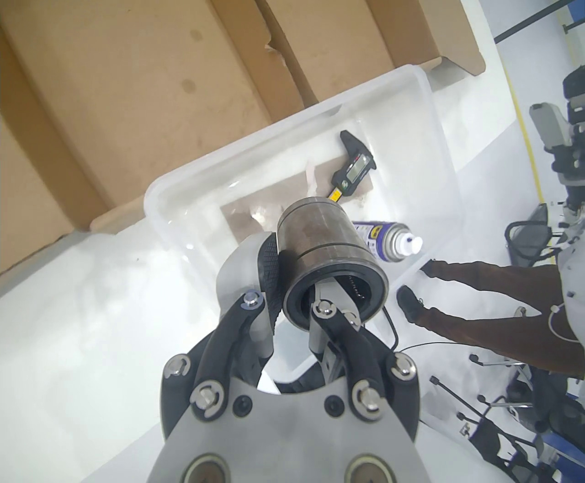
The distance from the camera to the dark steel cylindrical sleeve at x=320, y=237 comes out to 12cm.
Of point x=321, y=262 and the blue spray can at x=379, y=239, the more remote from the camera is the blue spray can at x=379, y=239.
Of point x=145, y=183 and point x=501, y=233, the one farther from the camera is point x=501, y=233.
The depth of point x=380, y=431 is 5cm.
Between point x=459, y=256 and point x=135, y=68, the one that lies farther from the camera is point x=459, y=256.
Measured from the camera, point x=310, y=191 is 29cm away.
